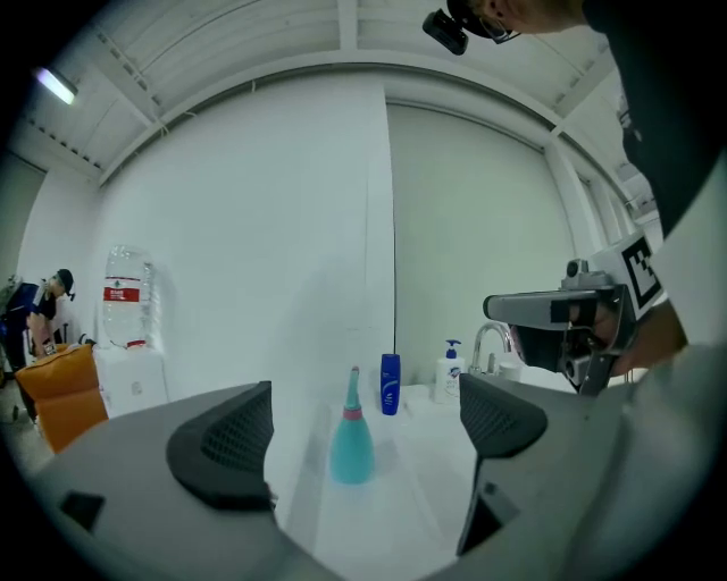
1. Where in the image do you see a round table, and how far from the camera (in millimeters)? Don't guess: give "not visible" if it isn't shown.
not visible
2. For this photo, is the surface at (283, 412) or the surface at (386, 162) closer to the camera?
The surface at (283, 412).
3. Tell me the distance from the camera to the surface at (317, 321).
527mm.
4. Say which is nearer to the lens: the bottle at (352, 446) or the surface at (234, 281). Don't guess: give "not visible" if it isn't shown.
The bottle at (352, 446).
